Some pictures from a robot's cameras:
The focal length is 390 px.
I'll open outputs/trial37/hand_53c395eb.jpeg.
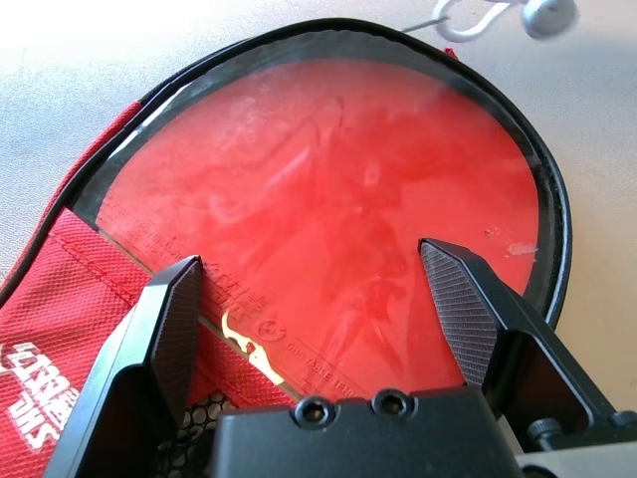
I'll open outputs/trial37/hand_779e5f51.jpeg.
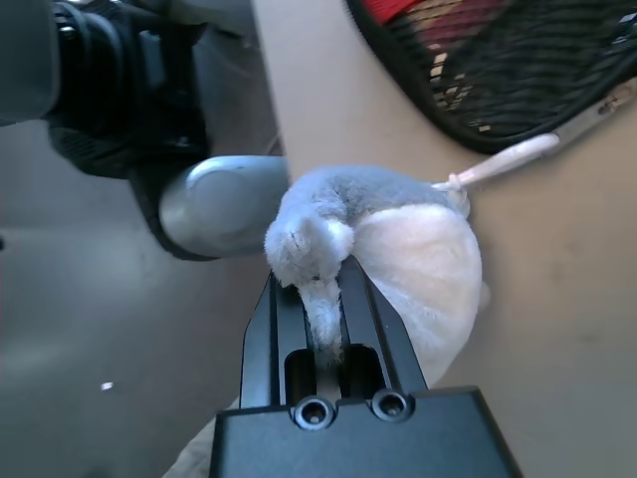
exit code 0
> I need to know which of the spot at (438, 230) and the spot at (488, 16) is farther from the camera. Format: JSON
{"value": "spot at (488, 16)"}
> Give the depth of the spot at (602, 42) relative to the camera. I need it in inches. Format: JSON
{"value_in": 6.4}
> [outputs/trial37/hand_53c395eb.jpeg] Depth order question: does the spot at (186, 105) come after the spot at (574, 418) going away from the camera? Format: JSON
{"value": true}
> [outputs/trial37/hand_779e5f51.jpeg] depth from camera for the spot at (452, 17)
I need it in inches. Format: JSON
{"value_in": 7.3}
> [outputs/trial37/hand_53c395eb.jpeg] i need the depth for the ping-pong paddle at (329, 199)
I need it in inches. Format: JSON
{"value_in": 5.6}
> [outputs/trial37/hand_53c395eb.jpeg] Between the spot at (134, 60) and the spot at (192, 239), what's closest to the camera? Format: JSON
{"value": "spot at (192, 239)"}
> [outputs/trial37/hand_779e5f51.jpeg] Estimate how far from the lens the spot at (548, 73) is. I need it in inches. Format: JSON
{"value_in": 6.7}
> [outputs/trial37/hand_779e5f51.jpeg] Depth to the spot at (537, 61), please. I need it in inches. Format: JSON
{"value_in": 6.8}
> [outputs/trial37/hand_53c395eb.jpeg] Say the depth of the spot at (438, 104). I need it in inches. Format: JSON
{"value_in": 6.4}
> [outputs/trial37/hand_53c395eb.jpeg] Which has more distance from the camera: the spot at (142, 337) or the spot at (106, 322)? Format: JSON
{"value": "spot at (106, 322)"}
